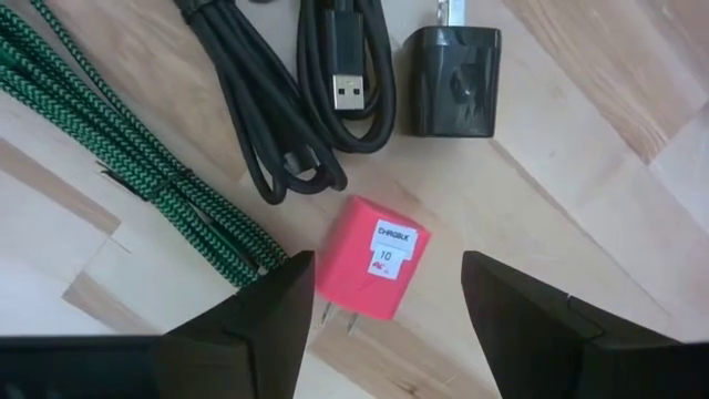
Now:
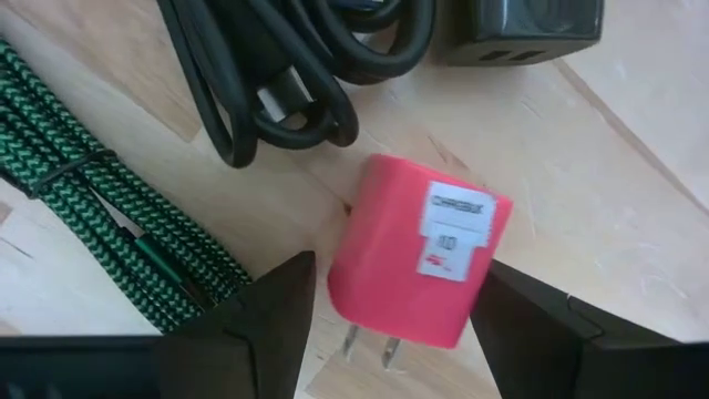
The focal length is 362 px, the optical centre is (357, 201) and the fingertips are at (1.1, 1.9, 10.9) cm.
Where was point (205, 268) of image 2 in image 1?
[257, 246]
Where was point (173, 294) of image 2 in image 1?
[235, 258]
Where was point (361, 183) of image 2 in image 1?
[347, 210]
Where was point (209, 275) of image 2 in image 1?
[259, 250]
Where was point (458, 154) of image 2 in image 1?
[414, 193]
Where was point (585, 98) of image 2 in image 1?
[503, 158]
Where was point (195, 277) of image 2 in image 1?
[250, 252]
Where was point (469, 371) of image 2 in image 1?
[408, 332]
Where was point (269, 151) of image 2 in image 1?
[293, 195]
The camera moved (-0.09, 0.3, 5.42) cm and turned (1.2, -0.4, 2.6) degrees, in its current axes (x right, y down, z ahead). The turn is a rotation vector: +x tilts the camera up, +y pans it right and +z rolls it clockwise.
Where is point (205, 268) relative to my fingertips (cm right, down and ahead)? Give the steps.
In image 1: (257, 246)
Lens distortion: small
With the camera's turn undone = (257, 246) rotated by (-1.2, 0.4, -2.6) degrees = (262, 258)
Disparity in x = 262 − 205 = 57 px
Pixels from centre = 262 − 357 = -95 px
Depth = (focal length × move right − pixels from centre × move ahead) / disparity = (362 × (-0.09) − (-95) × 5.42) / 57 = (-32.58 − (-514.9)) / 57 = 482.32 / 57 = 8.5 cm
Right of the camera = (x − centre x) × depth / focal length = (205 − 357) × 8.5 / 362 = -3.6 cm
Down from the camera = (y − centre y) × depth / focal length = (268 − 201) × 8.5 / 362 = 1.6 cm
From the fingertips = (right, down, depth) − fingertips = (-3.6, 1.6, 8.5) − (1.1, 1.9, 10.9) = (-4.7, -0.3, -2.4) cm
Would the fingertips close on that exact spot? maybe
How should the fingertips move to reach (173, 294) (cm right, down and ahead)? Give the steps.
In image 1: (235, 258)
Lens distortion: small
With the camera's turn undone = (235, 258) rotated by (-1.2, 0.4, -2.6) degrees = (240, 271)
Disparity in x = 240 − 173 = 67 px
Pixels from centre = 240 − 357 = -117 px
Depth = (focal length × move right − pixels from centre × move ahead) / disparity = (362 × (-0.09) − (-117) × 5.42) / 67 = (-32.58 − (-634.14)) / 67 = 601.56 / 67 = 9.0 cm
Right of the camera = (x − centre x) × depth / focal length = (173 − 357) × 9.0 / 362 = -4.6 cm
Down from the camera = (y − centre y) × depth / focal length = (294 − 201) × 9.0 / 362 = 2.3 cm
From the fingertips = (right, down, depth) − fingertips = (-4.6, 2.3, 9.0) − (1.1, 1.9, 10.9) = (-5.7, 0.4, -1.9) cm
Would the fingertips close on that exact spot? no
